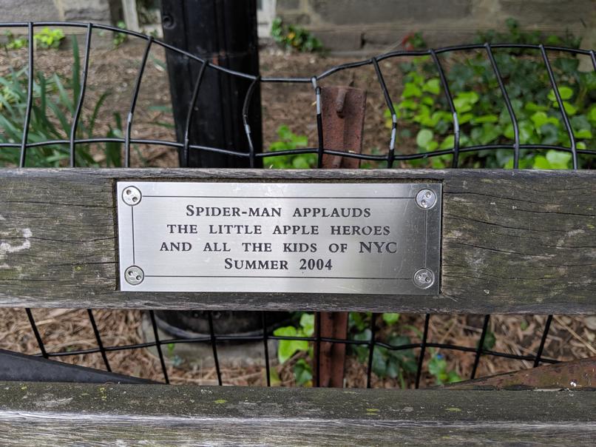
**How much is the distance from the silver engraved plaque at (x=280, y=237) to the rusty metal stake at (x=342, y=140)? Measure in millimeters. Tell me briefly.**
Around 79 millimeters, point to point.

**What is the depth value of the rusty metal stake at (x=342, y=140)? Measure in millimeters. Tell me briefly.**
Looks like 530 millimeters.

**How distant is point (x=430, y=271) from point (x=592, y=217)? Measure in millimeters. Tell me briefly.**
96 millimeters

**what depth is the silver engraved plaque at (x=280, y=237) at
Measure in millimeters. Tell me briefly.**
Roughly 491 millimeters from the viewpoint.

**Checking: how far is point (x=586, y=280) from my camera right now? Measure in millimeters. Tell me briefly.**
Close to 496 millimeters.

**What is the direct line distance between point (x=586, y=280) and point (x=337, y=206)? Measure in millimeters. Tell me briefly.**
The distance is about 148 millimeters.

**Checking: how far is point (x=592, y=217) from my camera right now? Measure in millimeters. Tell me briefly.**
Depth: 492 millimeters.

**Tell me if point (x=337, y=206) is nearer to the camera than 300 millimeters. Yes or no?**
no

